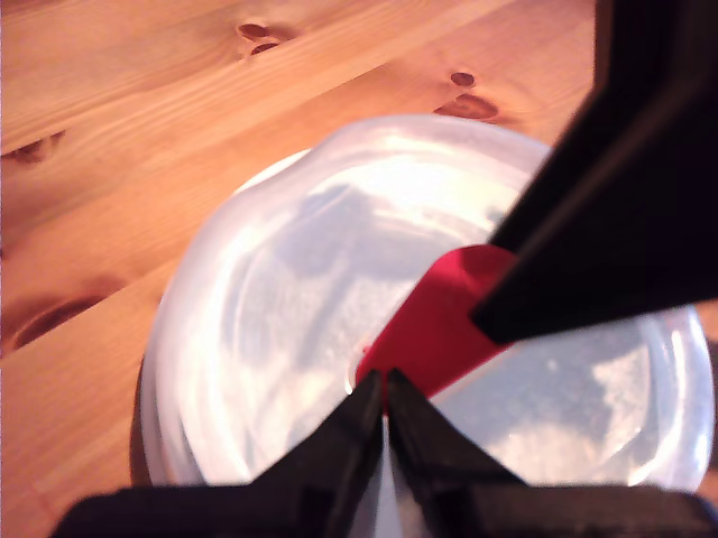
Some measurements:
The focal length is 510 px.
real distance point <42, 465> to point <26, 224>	4.1 inches.
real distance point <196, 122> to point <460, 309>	7.7 inches.
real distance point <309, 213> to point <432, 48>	6.8 inches.
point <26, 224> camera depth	8.5 inches.
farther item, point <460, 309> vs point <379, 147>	Point <379, 147>.
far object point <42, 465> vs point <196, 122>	Point <196, 122>.
